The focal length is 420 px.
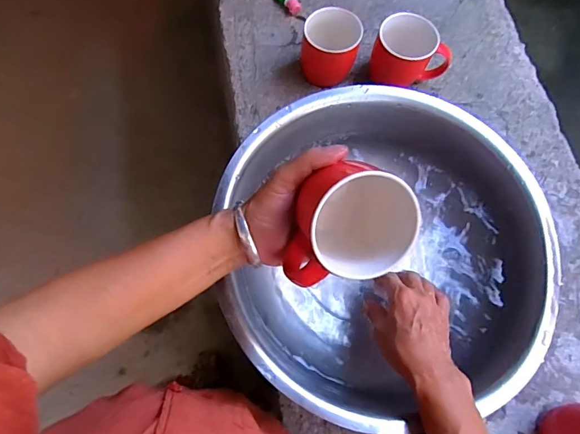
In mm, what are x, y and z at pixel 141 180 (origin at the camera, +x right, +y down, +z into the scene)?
(-622, -152, 1720)

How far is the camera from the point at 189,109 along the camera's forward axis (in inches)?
76.15

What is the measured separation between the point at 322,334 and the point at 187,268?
0.732ft

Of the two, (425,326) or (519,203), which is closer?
(425,326)

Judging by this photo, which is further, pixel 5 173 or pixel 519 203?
pixel 5 173

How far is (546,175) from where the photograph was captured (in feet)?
2.019

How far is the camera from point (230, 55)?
0.640 meters

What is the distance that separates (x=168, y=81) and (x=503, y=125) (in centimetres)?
158.9

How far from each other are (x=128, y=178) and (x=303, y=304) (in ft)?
4.558

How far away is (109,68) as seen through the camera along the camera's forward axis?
1760 mm

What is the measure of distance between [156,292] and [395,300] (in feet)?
0.781

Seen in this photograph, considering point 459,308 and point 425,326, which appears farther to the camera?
point 459,308

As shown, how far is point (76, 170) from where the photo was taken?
1.585 meters

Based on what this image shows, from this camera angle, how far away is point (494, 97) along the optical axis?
0.648 m

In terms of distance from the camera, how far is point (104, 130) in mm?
1686

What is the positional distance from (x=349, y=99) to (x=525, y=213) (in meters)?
0.231

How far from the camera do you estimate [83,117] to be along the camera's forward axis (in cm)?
166.9

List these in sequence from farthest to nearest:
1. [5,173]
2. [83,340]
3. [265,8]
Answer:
[5,173] → [265,8] → [83,340]

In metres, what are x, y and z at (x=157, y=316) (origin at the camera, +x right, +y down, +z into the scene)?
(-0.105, 0.079, 0.327)

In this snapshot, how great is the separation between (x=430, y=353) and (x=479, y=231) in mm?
187

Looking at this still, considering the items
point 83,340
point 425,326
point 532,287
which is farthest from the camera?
point 532,287

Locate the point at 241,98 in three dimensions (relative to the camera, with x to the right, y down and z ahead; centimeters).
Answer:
(-7.3, -17.6, 61.3)

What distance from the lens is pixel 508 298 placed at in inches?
18.52
